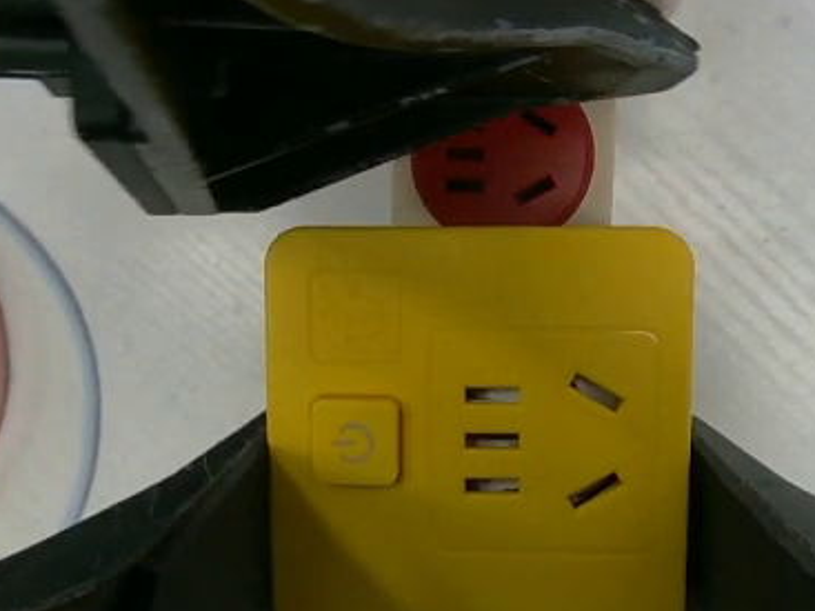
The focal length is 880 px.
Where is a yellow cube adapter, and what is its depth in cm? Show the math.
Location: (480, 385)
Edges: (270, 435), (690, 438)
Apparent size = sqrt((690 - 270)^2 + (438 - 435)^2) = 420 px
Real size: about 5.7 cm
Distance = focal length * real size / apparent size = 880 * 5.7 / 420 = 11.9 cm
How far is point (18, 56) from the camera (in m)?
0.112
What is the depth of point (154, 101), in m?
0.071
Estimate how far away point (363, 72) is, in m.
0.112
